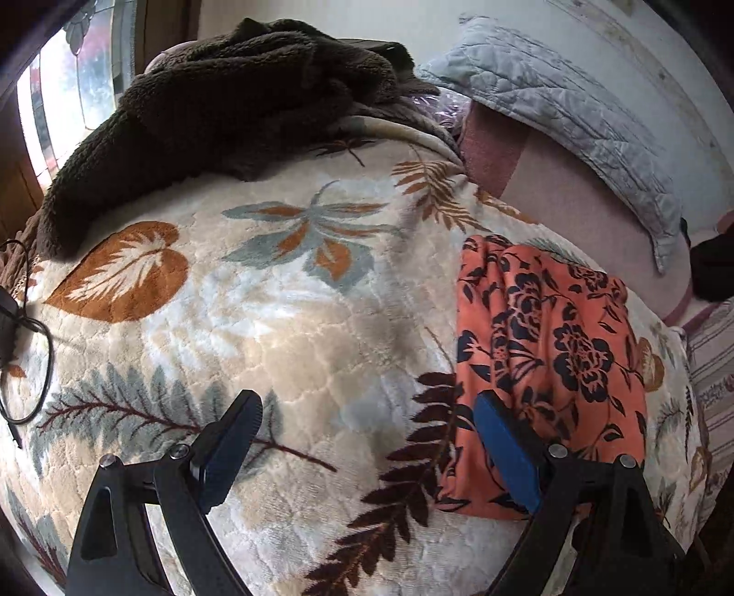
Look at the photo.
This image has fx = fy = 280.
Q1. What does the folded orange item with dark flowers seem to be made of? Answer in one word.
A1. Fabric

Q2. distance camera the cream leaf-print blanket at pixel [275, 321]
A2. The cream leaf-print blanket at pixel [275, 321] sits about 7.0 inches away.

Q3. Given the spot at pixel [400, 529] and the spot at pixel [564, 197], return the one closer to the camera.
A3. The spot at pixel [400, 529] is nearer.

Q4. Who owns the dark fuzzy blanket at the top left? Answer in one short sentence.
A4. I can't tell who owns it from the photo.

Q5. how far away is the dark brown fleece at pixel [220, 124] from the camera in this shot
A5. Roughly 8.9 inches from the viewpoint.

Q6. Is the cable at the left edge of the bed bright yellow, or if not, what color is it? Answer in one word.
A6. Black

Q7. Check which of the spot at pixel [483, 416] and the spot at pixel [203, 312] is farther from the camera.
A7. Farther: the spot at pixel [203, 312]

